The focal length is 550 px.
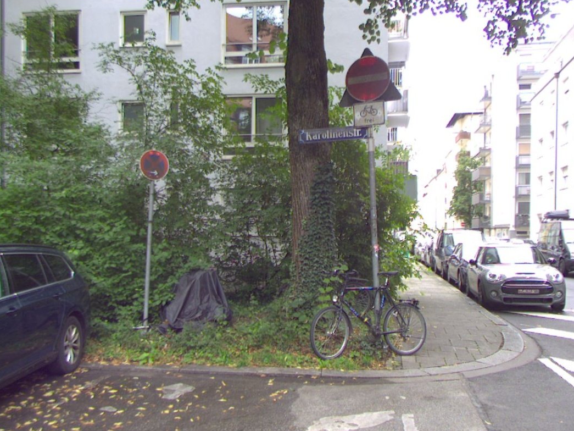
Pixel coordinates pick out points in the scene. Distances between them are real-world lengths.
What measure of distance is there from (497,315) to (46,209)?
26.1ft

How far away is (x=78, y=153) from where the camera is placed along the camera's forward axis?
8943 millimetres

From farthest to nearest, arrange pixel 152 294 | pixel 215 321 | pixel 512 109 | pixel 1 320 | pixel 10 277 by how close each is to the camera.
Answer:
pixel 512 109 > pixel 152 294 > pixel 215 321 > pixel 10 277 > pixel 1 320

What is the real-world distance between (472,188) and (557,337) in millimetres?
74019

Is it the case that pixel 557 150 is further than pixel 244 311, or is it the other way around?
pixel 557 150

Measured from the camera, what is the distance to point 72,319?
617 centimetres

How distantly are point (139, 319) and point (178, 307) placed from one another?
87 centimetres

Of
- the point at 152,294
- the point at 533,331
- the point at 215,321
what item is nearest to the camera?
the point at 215,321

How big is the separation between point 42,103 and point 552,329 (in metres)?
9.99

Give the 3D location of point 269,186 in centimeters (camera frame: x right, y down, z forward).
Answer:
(-34, -53, 1047)

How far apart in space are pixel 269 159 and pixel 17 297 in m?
6.32

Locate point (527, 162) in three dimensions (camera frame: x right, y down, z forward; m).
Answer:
(22.33, -4.70, 52.31)

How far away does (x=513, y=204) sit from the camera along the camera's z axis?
53843 millimetres

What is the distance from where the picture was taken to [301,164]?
25.4 feet

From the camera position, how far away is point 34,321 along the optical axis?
17.2ft

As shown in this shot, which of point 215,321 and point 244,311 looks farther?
point 244,311

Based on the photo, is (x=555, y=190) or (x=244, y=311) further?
(x=555, y=190)

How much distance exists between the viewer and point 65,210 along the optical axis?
8.55m

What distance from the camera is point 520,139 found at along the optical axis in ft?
177

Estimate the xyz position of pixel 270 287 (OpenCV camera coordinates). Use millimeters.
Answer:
(-319, 1291, 10101)

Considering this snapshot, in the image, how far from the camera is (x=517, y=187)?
177 feet

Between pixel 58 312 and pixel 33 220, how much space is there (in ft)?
10.4

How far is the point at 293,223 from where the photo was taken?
7.89 meters
